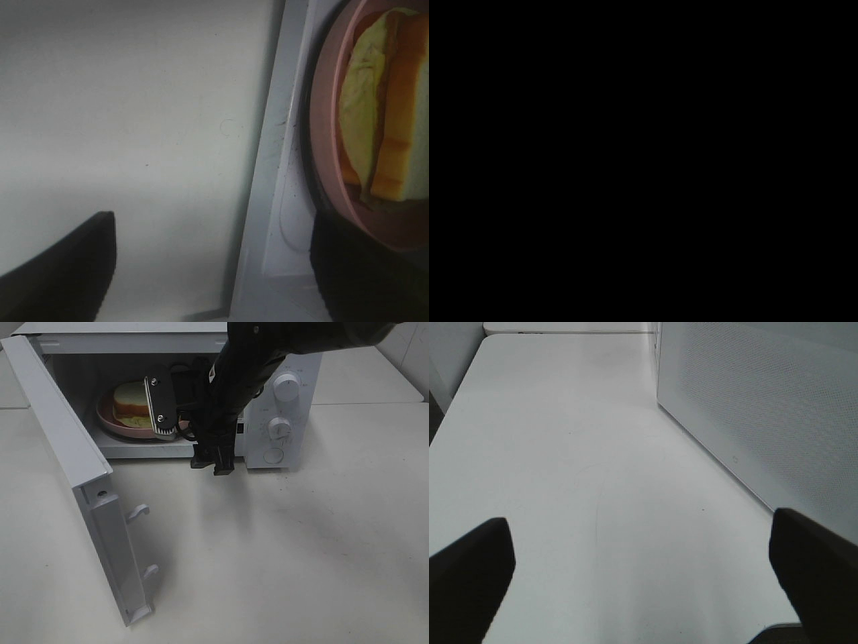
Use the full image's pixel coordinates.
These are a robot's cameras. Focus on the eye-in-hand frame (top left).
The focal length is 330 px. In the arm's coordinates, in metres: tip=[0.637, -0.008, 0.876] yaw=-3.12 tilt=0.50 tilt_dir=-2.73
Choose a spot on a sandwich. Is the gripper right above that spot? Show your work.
Sandwich: at (392, 114)
Spot straight below the gripper: (127, 162)
Gap right in the picture ≈ 0.158 m
Gap up in the picture ≈ 0.035 m
Picture right, in the arm's axes = (cos(yaw), sin(yaw)) = (cos(-3.12), sin(-3.12)) = (-1.000, -0.022)
Picture up, in the arm's axes = (-sin(yaw), cos(yaw)) = (0.022, -1.000)
Move = gap right × picture right + gap up × picture up = 0.158 × (-1.000, -0.022) + 0.035 × (0.022, -1.000) = (-0.157, -0.038) m
Target = tip + move = (0.637, -0.008) + (-0.157, -0.038) = (0.480, -0.046) m
Length of the move = √((-0.157)² + (-0.038)²) = 0.162 m
Lined up (within 0.02 m)? 0.162 ≥ 0.02, so no
